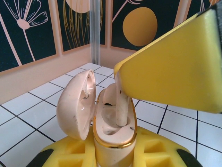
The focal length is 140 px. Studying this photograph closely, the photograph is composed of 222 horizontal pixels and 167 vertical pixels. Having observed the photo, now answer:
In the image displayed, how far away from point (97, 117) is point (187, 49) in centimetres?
5.2

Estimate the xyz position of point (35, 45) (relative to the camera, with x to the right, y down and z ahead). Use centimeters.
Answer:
(-28.7, -14.9, 52.3)

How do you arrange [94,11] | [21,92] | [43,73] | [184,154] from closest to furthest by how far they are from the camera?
[184,154] → [21,92] → [43,73] → [94,11]

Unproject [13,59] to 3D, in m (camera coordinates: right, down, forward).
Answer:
(-0.334, -0.086, 0.469)

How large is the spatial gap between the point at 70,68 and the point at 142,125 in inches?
19.02

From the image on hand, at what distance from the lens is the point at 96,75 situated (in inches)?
27.60

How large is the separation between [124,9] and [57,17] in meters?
0.320

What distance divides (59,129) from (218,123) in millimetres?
495

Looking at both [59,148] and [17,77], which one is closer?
[59,148]

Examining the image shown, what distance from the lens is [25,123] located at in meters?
0.403

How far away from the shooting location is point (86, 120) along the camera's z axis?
71mm

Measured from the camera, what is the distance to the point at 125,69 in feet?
0.197

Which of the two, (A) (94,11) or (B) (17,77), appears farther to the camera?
(A) (94,11)

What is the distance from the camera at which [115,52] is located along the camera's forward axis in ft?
2.606

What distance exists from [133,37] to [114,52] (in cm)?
14.3

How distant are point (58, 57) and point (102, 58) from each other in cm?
30.1

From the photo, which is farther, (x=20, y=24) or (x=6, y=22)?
(x=20, y=24)

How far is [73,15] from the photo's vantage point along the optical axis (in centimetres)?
64.1

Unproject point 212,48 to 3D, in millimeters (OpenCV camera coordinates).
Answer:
(31, -11, 42)

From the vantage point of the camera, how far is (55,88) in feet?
1.893

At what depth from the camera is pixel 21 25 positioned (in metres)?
0.462

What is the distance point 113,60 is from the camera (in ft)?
2.702

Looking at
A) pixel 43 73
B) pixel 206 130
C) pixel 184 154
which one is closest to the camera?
pixel 184 154
